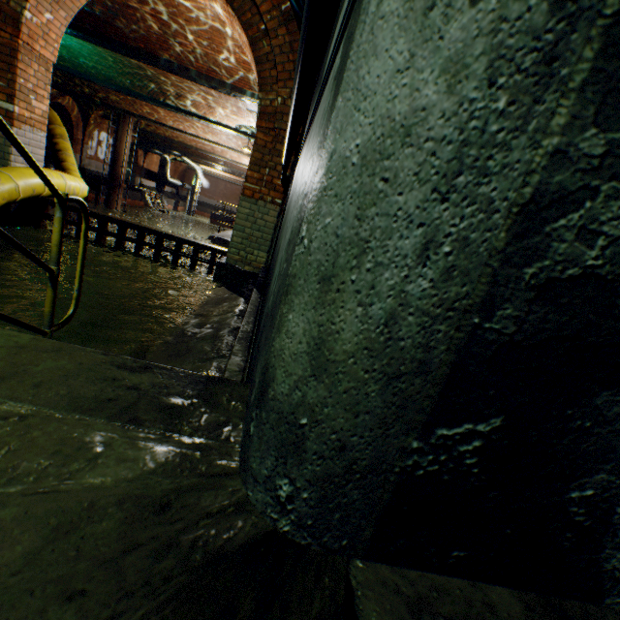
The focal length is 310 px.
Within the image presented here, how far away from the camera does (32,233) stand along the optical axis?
479 centimetres

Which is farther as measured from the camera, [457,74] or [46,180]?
[46,180]

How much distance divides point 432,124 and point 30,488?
74 cm

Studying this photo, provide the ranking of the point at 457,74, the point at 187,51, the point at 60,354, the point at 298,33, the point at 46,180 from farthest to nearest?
1. the point at 187,51
2. the point at 298,33
3. the point at 46,180
4. the point at 60,354
5. the point at 457,74

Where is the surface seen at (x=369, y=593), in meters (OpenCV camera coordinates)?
(0.09, 0.42, 0.46)

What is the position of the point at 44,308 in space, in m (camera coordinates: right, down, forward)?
(-2.60, -0.01, 3.03)

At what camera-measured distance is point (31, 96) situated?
447 centimetres

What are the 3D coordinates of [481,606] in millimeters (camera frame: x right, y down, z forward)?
(273, 472, 492)

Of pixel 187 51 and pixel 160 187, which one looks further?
pixel 160 187

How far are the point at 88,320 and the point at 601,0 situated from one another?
343cm

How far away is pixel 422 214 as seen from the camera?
37cm

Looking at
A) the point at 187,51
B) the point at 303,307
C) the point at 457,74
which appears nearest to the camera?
the point at 457,74

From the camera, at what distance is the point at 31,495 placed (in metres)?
0.45

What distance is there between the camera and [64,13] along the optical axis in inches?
174

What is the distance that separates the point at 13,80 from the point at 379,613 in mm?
6566

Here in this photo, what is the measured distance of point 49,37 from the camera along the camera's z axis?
4.44m

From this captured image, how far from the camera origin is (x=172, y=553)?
1.42 feet

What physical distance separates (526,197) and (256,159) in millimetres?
4992

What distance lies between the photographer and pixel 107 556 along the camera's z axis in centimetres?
41

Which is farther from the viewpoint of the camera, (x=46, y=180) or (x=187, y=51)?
(x=187, y=51)

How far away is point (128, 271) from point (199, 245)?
118cm

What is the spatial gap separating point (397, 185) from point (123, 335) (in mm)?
2904

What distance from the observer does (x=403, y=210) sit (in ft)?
1.24
